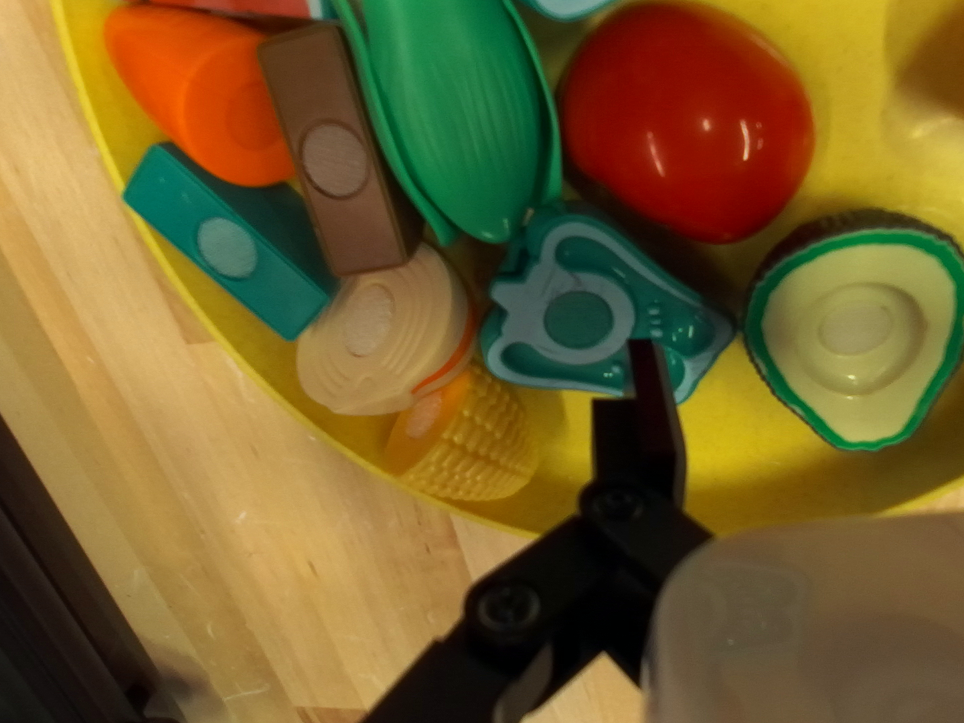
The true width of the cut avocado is 5.2 centimetres.
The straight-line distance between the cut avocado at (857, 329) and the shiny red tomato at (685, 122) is 6.1 centimetres.
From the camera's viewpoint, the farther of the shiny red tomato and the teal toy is the teal toy.
